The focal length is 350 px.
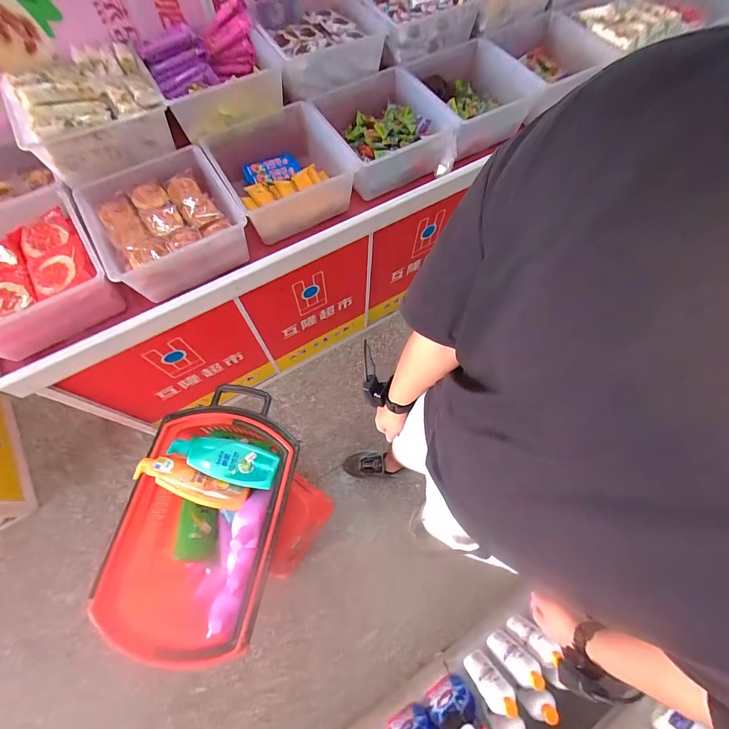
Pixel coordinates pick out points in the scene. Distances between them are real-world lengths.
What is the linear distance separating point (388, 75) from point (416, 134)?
0.645 ft

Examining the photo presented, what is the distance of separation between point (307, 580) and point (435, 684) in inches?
20.15

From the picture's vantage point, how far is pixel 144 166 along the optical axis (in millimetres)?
831

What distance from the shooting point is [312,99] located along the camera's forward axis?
3.274 ft

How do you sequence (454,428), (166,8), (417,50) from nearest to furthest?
(454,428)
(166,8)
(417,50)

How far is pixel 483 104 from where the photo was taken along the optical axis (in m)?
1.153

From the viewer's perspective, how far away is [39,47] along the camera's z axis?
75.2 cm

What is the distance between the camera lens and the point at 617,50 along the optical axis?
108.4cm

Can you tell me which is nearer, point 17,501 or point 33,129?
point 33,129

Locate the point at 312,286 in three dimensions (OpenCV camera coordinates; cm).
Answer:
(-16.6, -24.6, 110.9)

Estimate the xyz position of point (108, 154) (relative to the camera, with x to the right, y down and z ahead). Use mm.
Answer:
(-572, -468, 780)

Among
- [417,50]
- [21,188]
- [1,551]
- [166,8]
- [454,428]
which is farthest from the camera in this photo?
[1,551]

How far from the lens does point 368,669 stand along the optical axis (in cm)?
117.1

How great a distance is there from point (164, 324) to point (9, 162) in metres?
0.557

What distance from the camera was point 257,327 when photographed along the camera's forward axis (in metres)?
1.141

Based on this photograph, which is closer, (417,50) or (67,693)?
(417,50)

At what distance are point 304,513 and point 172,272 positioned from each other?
816mm

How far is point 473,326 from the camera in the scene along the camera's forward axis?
309 mm

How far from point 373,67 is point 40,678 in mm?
2197

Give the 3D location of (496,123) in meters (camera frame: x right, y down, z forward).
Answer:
(0.394, -0.719, 1.043)

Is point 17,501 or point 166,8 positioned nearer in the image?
point 166,8

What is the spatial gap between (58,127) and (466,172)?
1.000 m

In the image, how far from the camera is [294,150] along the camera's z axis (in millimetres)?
1011
